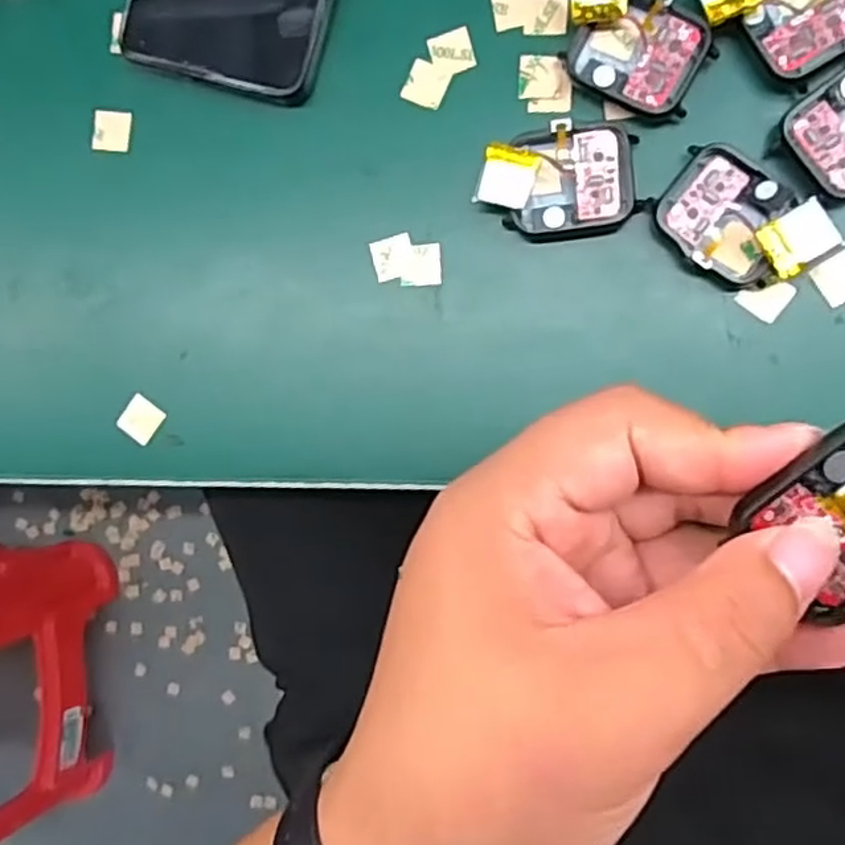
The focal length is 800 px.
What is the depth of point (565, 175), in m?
0.279
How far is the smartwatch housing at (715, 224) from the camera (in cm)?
27.7
